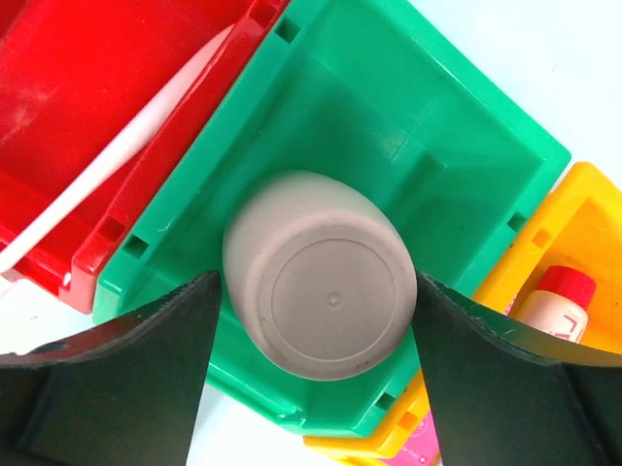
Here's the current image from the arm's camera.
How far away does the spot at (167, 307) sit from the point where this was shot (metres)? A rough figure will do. About 0.10 metres.
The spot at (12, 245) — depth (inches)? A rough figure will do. About 6 inches.
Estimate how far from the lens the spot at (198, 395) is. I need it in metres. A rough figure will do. About 0.12 metres.
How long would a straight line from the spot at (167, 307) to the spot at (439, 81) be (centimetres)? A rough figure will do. About 13 centimetres.
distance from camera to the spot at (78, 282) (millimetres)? About 140 millimetres.
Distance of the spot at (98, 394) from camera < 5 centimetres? No.
